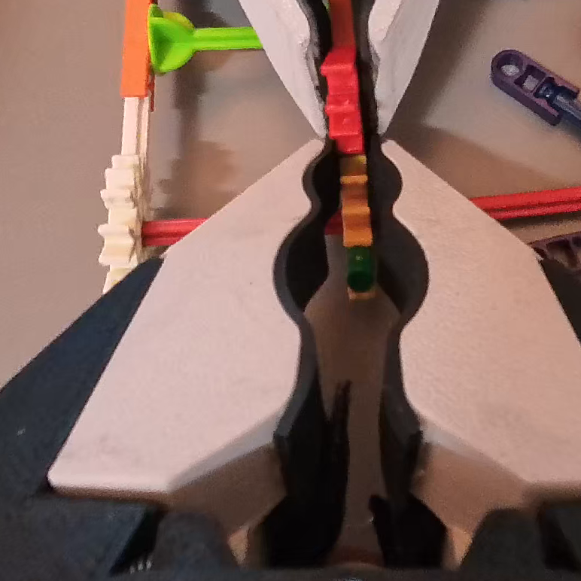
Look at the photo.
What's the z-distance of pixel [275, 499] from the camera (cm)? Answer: 7.8 cm
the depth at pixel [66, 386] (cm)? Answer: 8.0 cm
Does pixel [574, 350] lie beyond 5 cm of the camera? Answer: yes
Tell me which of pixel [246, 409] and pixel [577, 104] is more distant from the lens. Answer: pixel [577, 104]
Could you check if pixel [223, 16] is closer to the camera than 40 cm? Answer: yes
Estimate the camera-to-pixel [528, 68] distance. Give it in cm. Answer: 14.7 cm
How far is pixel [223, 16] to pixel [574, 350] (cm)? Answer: 14.6 cm
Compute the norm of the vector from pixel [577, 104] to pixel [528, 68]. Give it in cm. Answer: 1.6 cm
